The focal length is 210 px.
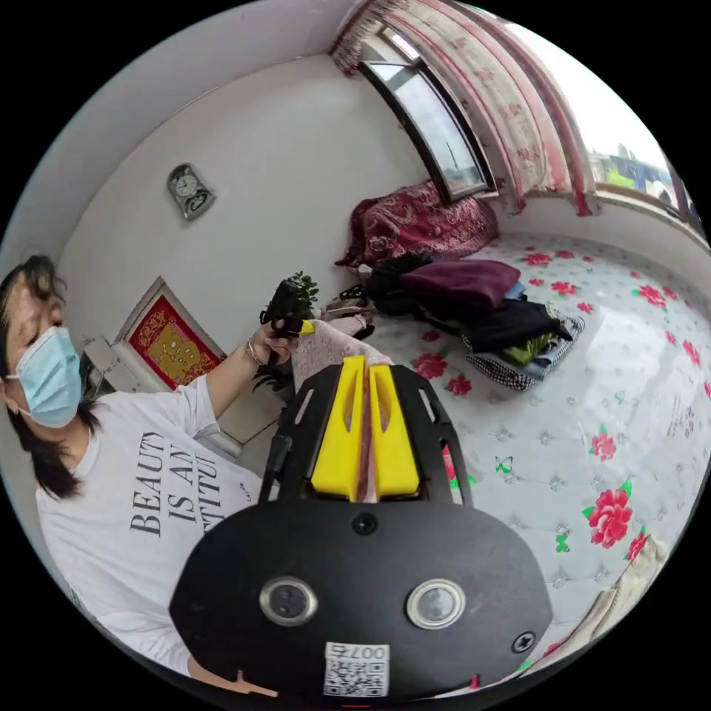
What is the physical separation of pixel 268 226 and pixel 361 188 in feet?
2.303

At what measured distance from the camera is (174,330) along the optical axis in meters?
1.133

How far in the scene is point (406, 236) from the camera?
1021 mm

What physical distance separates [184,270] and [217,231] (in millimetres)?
329

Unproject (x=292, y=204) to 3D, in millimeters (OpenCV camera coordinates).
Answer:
(-422, -1028, 1079)

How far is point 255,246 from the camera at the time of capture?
3.662ft

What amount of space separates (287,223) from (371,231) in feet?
1.796

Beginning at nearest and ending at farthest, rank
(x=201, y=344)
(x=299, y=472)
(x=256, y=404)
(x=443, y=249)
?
1. (x=299, y=472)
2. (x=443, y=249)
3. (x=201, y=344)
4. (x=256, y=404)

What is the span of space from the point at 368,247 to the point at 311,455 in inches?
53.83

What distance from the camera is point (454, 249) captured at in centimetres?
93.6

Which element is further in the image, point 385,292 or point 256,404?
point 256,404

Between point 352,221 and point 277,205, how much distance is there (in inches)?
20.64

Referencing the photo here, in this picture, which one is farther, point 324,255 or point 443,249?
point 324,255

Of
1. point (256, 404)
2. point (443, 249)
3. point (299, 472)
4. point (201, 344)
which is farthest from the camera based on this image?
point (256, 404)

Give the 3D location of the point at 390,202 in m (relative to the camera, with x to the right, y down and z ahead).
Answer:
(0.207, -0.982, 1.045)

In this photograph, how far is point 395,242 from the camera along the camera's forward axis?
1.047 metres

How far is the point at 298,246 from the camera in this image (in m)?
1.224

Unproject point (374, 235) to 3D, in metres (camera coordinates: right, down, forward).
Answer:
(0.108, -0.790, 1.146)

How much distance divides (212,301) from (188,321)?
24.4cm

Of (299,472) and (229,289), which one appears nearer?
(299,472)

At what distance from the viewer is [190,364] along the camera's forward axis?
1.289m

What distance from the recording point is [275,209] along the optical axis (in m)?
1.057

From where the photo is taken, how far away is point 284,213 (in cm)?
109.1
